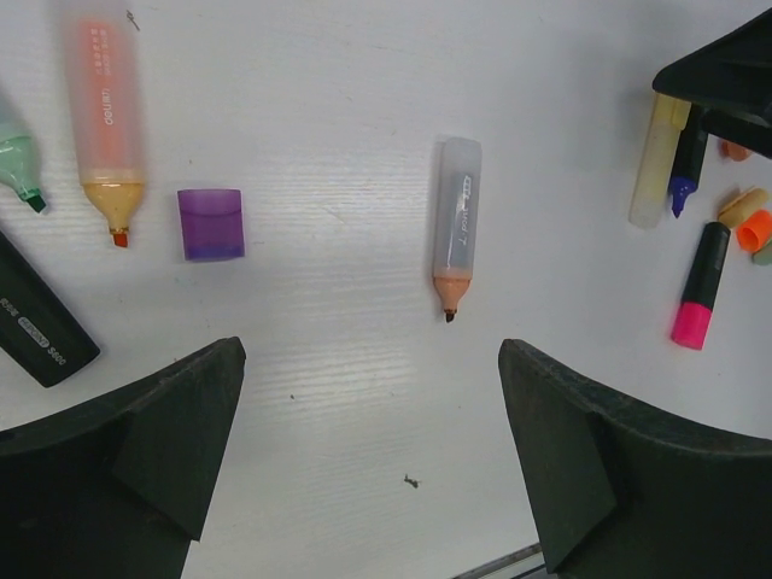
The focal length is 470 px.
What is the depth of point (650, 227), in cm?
34.5
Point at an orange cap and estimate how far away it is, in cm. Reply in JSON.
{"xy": [754, 232], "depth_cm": 39.7}
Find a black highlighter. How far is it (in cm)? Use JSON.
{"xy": [41, 334], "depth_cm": 17.9}
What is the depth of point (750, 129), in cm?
32.2
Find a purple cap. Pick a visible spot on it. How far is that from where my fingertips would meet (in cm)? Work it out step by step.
Where the fingertips would meet: pixel (370, 347), depth ≈ 14.9 cm
Purple cap: pixel (210, 211), depth ≈ 20.4 cm
Forward = object depth − fingertip depth = 20.4 − 14.9 = 5.5 cm
Right of the fingertips ≈ -7.2 cm
Down from the fingertips ≈ -5.3 cm
Straight-line distance = √(forward² + right² + down²) = √(5.5² + (-7.2)² + (-5.3)²) = 10.5 cm
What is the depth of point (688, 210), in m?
0.374
